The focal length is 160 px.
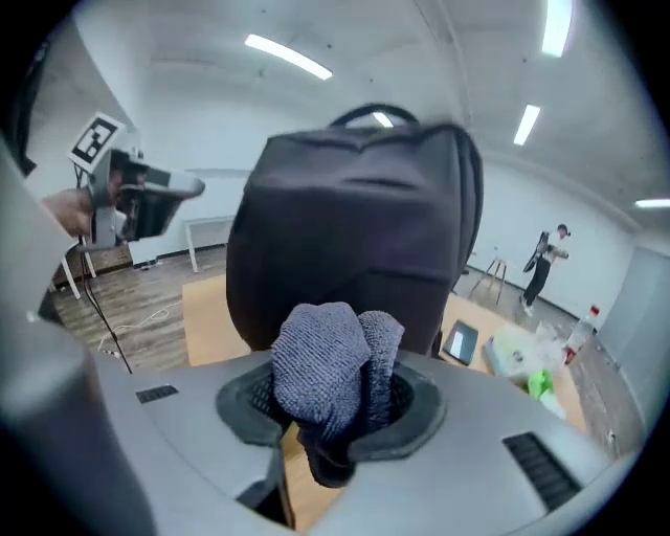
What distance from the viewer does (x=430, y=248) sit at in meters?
0.095

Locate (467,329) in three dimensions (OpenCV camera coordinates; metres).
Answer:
(0.413, 0.194, 0.377)

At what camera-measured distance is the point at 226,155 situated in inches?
85.99

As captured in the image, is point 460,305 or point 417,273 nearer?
point 417,273

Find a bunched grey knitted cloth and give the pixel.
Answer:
(333, 366)

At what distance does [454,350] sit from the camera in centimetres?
31.0

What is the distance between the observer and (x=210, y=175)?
7.095 ft

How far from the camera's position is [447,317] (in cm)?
44.1

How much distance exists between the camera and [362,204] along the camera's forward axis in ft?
0.349

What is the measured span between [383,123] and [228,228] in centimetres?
389.4

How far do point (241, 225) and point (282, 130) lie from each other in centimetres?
380.1

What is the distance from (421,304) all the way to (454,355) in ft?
1.188

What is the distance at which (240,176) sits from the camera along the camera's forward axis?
2.538 metres

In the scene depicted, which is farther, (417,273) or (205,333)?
(205,333)

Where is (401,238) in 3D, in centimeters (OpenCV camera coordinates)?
(4.7, -1.9, 10.1)

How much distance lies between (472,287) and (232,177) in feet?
15.922

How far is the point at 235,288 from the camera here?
16.9 centimetres

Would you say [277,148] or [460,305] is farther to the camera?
[460,305]
